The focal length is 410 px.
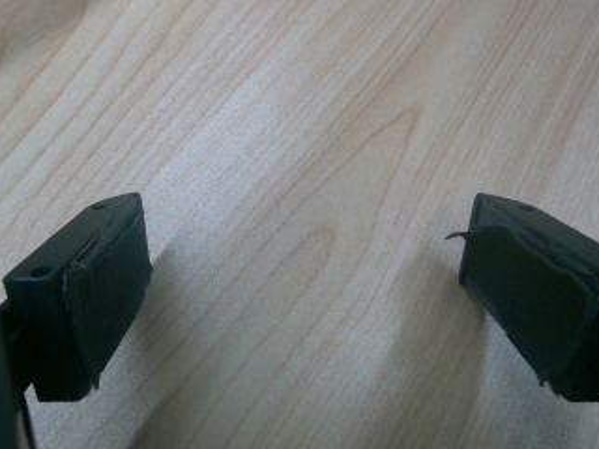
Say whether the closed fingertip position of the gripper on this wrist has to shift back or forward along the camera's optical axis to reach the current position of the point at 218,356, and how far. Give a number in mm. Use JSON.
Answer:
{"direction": "back", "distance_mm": 19}

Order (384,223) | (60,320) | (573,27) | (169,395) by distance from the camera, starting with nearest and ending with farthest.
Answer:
(60,320) → (169,395) → (384,223) → (573,27)

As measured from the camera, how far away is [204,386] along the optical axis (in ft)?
0.297

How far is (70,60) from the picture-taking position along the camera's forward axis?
0.128 metres

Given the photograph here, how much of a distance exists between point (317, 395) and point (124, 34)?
0.128 metres

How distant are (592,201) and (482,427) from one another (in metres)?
0.070

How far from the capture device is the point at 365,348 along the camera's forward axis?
0.096 metres

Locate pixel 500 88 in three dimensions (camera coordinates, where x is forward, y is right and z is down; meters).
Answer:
(0.132, 0.064, -0.043)

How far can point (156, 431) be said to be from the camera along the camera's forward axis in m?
0.086

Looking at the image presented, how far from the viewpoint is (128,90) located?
0.124m

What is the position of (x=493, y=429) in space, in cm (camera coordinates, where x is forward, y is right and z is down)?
(9.1, 4.2, 4.5)

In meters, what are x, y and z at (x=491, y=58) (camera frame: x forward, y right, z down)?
(0.138, 0.063, -0.055)

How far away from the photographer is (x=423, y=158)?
12.0cm

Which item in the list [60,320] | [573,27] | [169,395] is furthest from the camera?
[573,27]

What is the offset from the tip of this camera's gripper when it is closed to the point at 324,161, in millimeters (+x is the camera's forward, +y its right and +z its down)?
(5, 4, -20)

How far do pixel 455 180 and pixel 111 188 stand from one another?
9.6 centimetres

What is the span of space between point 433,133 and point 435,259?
0.040m

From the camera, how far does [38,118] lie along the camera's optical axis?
11.8cm

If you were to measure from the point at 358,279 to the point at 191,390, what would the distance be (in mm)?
47

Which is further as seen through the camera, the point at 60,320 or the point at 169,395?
the point at 169,395

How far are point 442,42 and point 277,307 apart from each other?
10.6 cm

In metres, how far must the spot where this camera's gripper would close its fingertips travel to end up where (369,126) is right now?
0.038

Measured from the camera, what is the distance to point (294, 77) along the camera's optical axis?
13.0 centimetres

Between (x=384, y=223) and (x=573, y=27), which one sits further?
(x=573, y=27)

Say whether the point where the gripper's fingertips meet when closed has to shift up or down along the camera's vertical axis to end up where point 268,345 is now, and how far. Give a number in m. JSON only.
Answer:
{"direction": "down", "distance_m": 0.026}

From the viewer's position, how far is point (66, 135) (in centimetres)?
11.6
